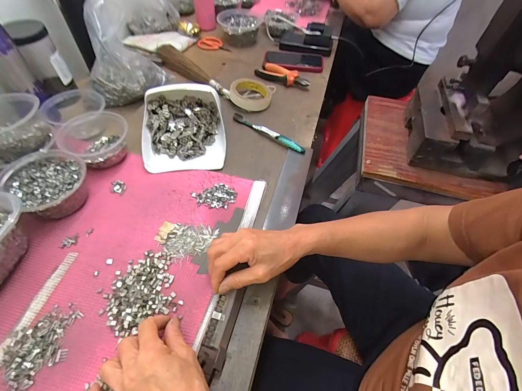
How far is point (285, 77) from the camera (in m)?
0.697
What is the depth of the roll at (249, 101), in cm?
64.8
